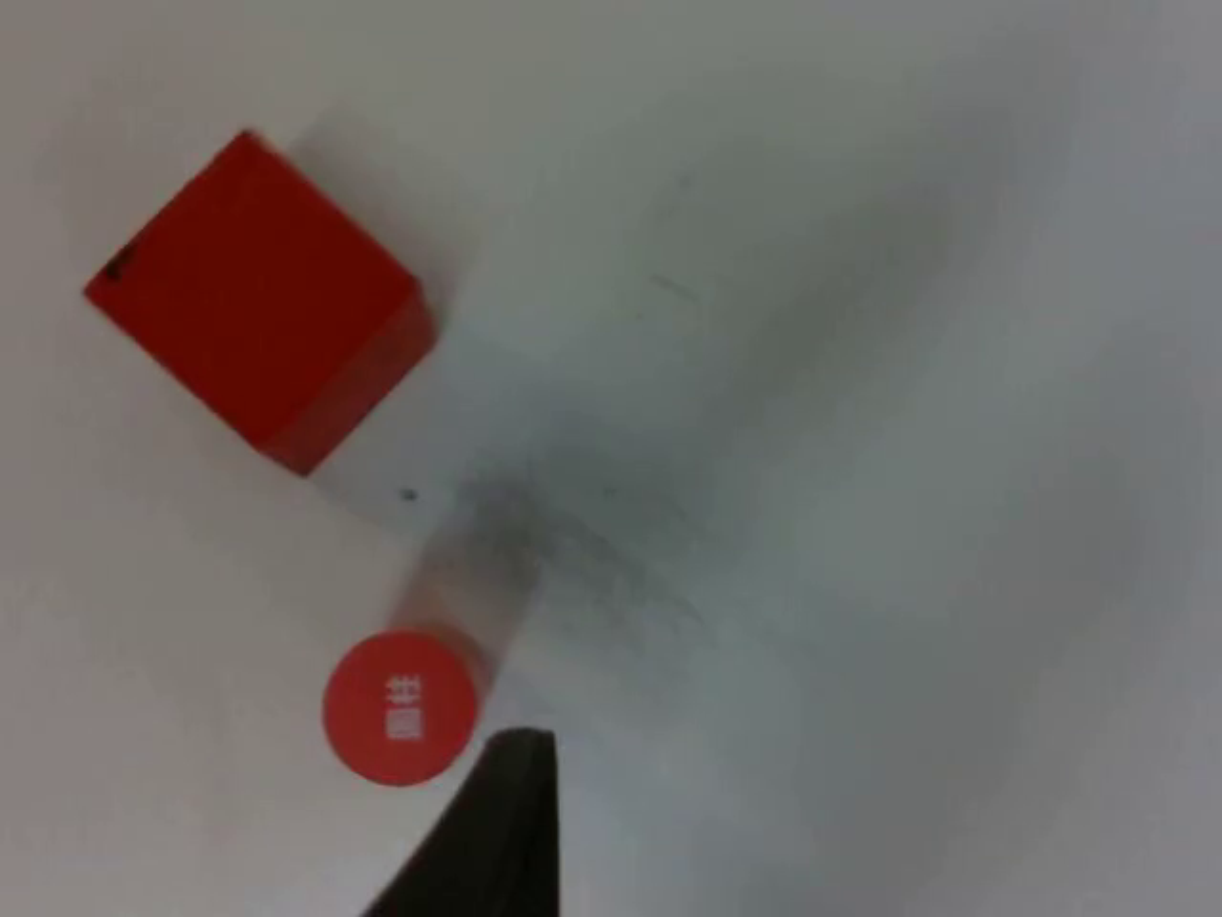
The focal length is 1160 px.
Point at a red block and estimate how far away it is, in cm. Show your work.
Position in the image: (252, 287)
Endpoints: (164, 208), (376, 401)
Apparent size = √((376 - 164)² + (401 - 208)²) = 287 px
Real size ≈ 6.2 cm
Depth = focal length × real size / apparent size = 1160 × 6.2 / 287 = 25.1 cm
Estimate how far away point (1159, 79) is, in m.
0.31
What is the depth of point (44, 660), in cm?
26.4
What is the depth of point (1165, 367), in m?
0.30
